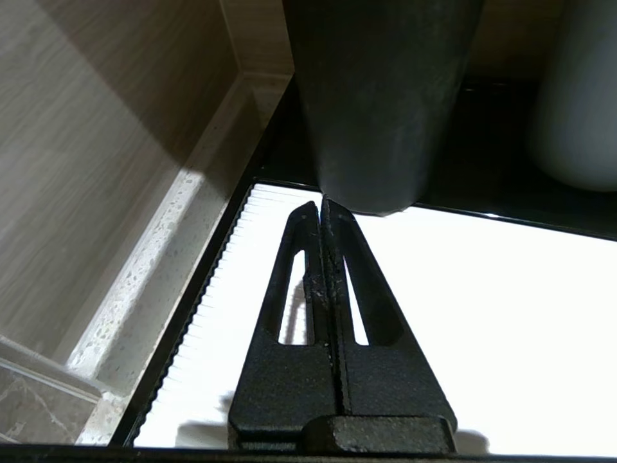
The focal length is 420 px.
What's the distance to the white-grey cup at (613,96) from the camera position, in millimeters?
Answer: 162 millimeters
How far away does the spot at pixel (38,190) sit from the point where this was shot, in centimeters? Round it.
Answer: 17 centimeters
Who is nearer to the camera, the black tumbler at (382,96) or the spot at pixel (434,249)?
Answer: the black tumbler at (382,96)
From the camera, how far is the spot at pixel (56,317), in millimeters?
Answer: 193 millimeters
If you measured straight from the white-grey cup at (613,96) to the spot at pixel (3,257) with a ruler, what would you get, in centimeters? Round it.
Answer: 24 centimeters
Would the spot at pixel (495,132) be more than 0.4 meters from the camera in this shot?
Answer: nope
